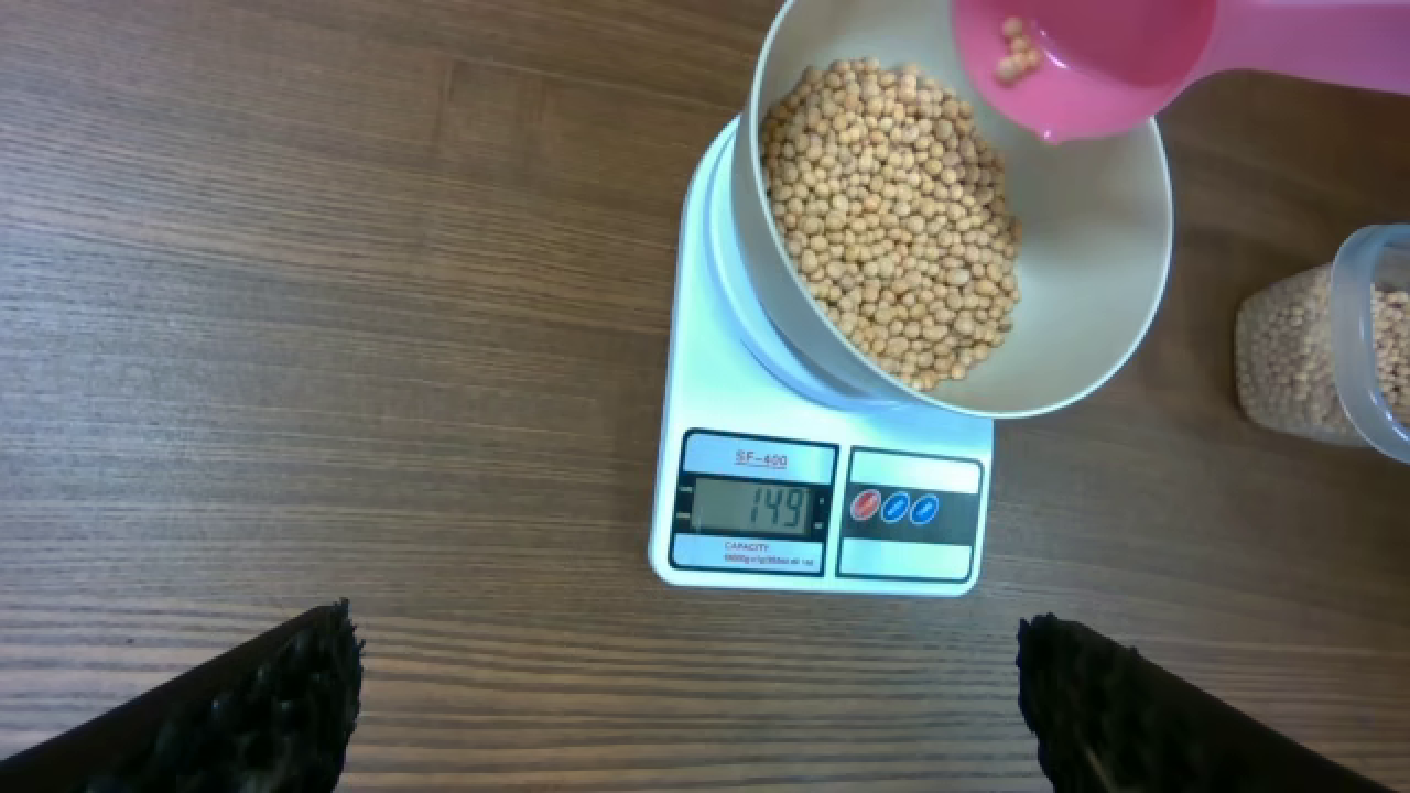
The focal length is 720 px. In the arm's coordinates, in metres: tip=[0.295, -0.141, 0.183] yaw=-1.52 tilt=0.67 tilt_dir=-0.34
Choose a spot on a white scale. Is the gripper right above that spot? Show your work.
White scale: at (820, 481)
Going straight down, the gripper lands at: (559, 555)
Gap right in the image ≈ 0.103 m
Gap up in the image ≈ 0.031 m
Image right, in the arm's axes = (cos(yaw), sin(yaw)) = (cos(-1.52), sin(-1.52)) = (0.051, -0.999)
Image up, in the arm's axes = (-sin(yaw), cos(yaw)) = (0.999, 0.051)
Move = gap right × image right + gap up × image up = 0.103 × (0.051, -0.999) + 0.031 × (0.999, 0.051) = (0.036, -0.101) m
Goal = tip + move = (0.295, -0.141) + (0.036, -0.101) = (0.331, -0.242) m
Distance to move = √(0.036² + (-0.101)²) = 0.107 m
Lined up (within 0.02 m)? 0.107 ≥ 0.02, so no
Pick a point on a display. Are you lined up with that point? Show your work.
Display: at (745, 507)
Going straight down, the gripper lands at: (559, 555)
Gap right in the image ≈ 0.070 m
Gap up in the image ≈ 0.019 m
Image right, in the arm's axes = (cos(yaw), sin(yaw)) = (cos(-1.52), sin(-1.52)) = (0.051, -0.999)
Image up, in the arm's axes = (-sin(yaw), cos(yaw)) = (0.999, 0.051)
Move = gap right × image right + gap up × image up = 0.070 × (0.051, -0.999) + 0.019 × (0.999, 0.051) = (0.023, -0.069) m
Goal = tip + move = (0.295, -0.141) + (0.023, -0.069) = (0.318, -0.210) m
Distance to move = √(0.023² + (-0.069)²) = 0.073 m
Lined up (within 0.02 m)? 0.073 ≥ 0.02, so no
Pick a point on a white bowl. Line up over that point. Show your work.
White bowl: at (1089, 186)
Going straight down, the gripper lands at: (559, 555)
Gap right in the image ≈ 0.194 m
Gap up in the image ≈ 0.148 m
Image right, in the arm's axes = (cos(yaw), sin(yaw)) = (cos(-1.52), sin(-1.52)) = (0.051, -0.999)
Image up, in the arm's axes = (-sin(yaw), cos(yaw)) = (0.999, 0.051)
Move = gap right × image right + gap up × image up = 0.194 × (0.051, -0.999) + 0.148 × (0.999, 0.051) = (0.158, -0.186) m
Goal = tip + move = (0.295, -0.141) + (0.158, -0.186) = (0.453, -0.327) m
Distance to move = √(0.158² + (-0.186)²) = 0.244 m
Lined up before moving (within 0.02 m)? 0.244 ≥ 0.02, so no
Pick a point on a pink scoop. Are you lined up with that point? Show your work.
Pink scoop: at (1129, 47)
Going straight down, the gripper lands at: (559, 555)
Gap right in the image ≈ 0.139 m
Gap up in the image ≈ 0.150 m
Image right, in the arm's axes = (cos(yaw), sin(yaw)) = (cos(-1.52), sin(-1.52)) = (0.051, -0.999)
Image up, in the arm's axes = (-sin(yaw), cos(yaw)) = (0.999, 0.051)
Move = gap right × image right + gap up × image up = 0.139 × (0.051, -0.999) + 0.150 × (0.999, 0.051) = (0.157, -0.131) m
Goal = tip + move = (0.295, -0.141) + (0.157, -0.131) = (0.452, -0.272) m
Distance to move = √(0.157² + (-0.131)²) = 0.204 m
Lined up (within 0.02 m)? 0.204 ≥ 0.02, so no
